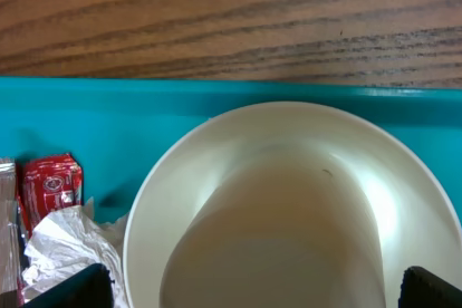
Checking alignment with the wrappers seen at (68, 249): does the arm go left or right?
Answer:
left
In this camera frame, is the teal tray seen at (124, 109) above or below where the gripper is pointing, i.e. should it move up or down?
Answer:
up
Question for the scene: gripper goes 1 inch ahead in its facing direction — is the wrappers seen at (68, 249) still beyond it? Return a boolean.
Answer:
true
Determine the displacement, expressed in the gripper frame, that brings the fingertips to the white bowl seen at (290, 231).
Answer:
0.3 inches right / 0.8 inches up / 0.1 inches back
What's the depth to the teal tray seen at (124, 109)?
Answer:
about 7.1 inches
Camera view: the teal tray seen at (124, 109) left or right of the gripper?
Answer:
left
